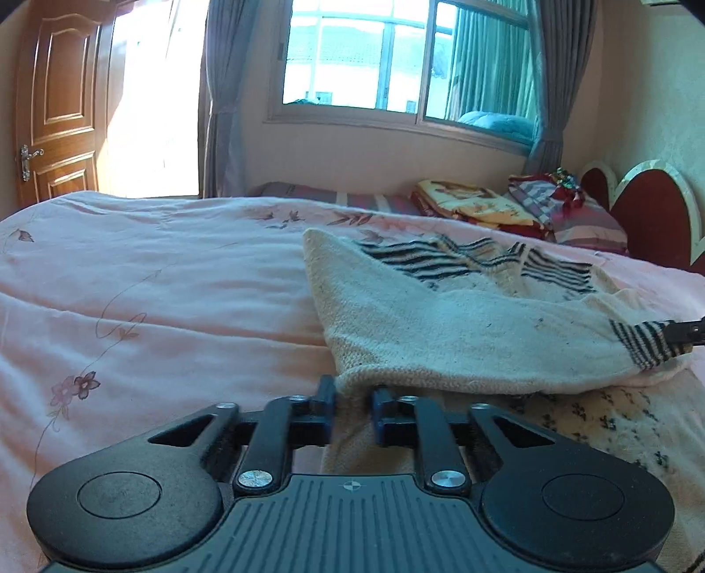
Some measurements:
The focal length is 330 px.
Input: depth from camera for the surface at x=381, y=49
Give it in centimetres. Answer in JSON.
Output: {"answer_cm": 149.6}
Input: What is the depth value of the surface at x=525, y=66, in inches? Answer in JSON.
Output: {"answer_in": 84.4}
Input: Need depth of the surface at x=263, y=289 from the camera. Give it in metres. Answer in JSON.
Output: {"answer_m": 0.261}
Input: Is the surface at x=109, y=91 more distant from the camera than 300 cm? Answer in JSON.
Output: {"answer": false}
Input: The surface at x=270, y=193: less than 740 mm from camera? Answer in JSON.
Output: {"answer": false}
